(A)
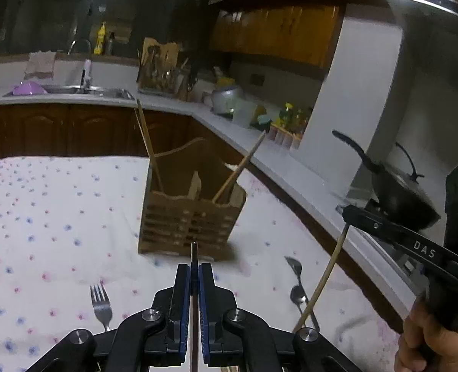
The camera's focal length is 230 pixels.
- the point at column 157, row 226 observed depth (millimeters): 335
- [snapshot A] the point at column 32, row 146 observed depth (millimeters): 958
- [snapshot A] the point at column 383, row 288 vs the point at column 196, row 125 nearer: point at column 383, row 288
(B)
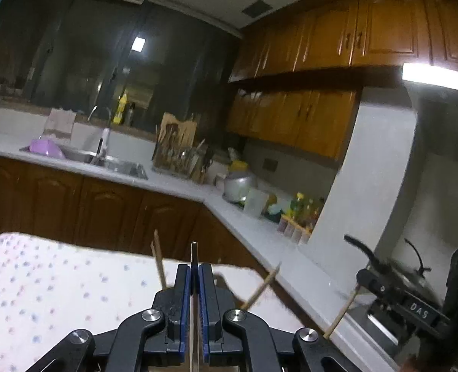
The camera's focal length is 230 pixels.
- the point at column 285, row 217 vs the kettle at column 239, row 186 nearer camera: point at column 285, row 217
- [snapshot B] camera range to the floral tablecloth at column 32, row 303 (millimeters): 271
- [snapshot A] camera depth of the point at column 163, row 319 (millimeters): 67
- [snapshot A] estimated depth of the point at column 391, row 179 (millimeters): 615
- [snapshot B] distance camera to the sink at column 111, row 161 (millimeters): 1484
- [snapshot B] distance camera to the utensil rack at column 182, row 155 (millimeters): 1672
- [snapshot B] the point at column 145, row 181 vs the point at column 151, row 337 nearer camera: point at column 151, row 337
